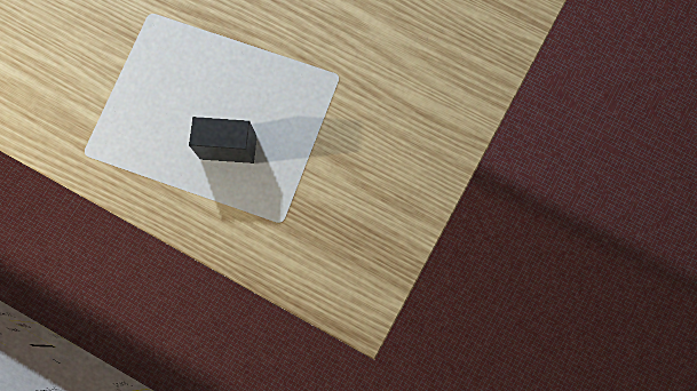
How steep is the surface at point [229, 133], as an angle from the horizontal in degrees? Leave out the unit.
0

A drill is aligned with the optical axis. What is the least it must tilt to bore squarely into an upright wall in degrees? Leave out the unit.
75

